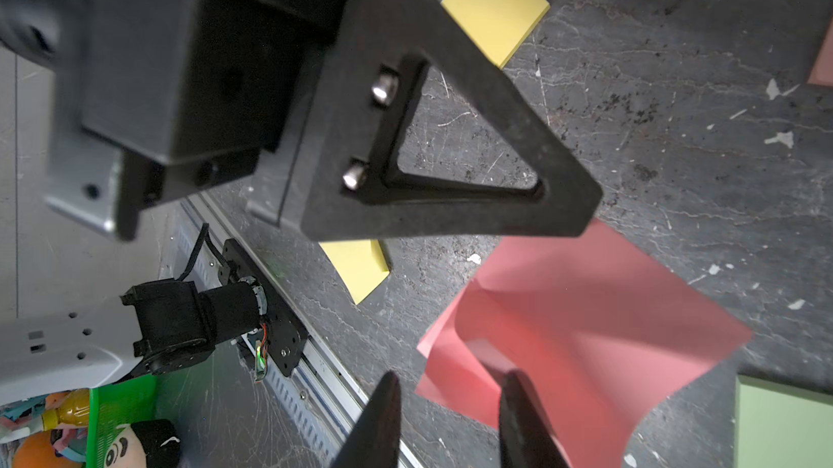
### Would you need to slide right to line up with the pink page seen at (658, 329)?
Yes.

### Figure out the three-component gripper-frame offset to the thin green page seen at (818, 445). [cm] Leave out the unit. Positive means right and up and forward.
[18.2, -9.4, 4.0]

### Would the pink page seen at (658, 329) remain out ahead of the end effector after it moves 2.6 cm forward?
No.

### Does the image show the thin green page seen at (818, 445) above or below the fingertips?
Below.

